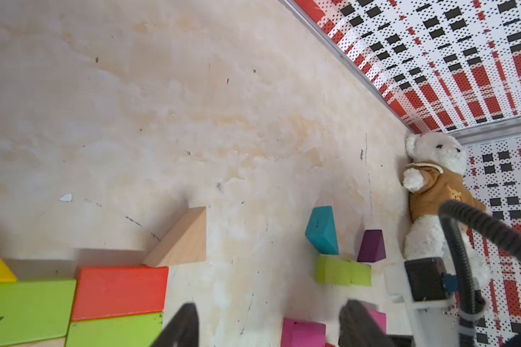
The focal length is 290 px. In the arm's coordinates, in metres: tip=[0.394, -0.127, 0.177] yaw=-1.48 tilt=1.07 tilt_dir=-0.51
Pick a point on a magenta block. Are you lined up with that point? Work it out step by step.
Magenta block: at (303, 334)
Where the gripper would land if lowered straight down: (113, 291)
Error right in the picture ~ 0.202 m
Error up in the picture ~ -0.052 m
Picture right, in the arm's axes = (cos(yaw), sin(yaw)) = (cos(-1.48), sin(-1.48)) = (0.091, -0.996)
Picture up, in the arm's axes = (-sin(yaw), cos(yaw)) = (0.996, 0.091)
Move = error right * picture right + error up * picture up = 0.202 * (0.091, -0.996) + (-0.052) * (0.996, 0.091) = (-0.033, -0.206) m
New position = tip + move = (0.394, -0.127) + (-0.033, -0.206) = (0.361, -0.333) m
Length of the move = sqrt((-0.033)**2 + (-0.206)**2) = 0.209 m
Lined up (within 0.02 m)? 0.209 >= 0.02, so no
